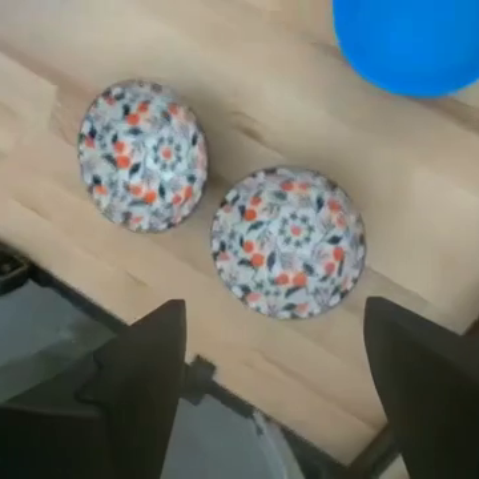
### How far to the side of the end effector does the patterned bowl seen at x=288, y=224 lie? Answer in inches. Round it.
right by 1 in

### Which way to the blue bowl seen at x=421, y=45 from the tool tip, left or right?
right

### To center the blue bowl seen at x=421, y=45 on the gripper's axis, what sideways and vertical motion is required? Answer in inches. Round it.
right by 5 in and up by 3 in

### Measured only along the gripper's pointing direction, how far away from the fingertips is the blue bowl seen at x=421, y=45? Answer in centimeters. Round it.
24 cm

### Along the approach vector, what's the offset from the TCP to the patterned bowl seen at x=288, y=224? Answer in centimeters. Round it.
20 cm

